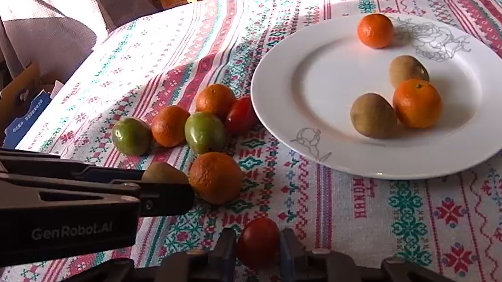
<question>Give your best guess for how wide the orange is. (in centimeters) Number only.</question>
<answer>2.9</answer>
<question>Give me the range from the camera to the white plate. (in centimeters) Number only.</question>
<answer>25.8</answer>
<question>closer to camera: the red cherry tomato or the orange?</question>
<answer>red cherry tomato</answer>
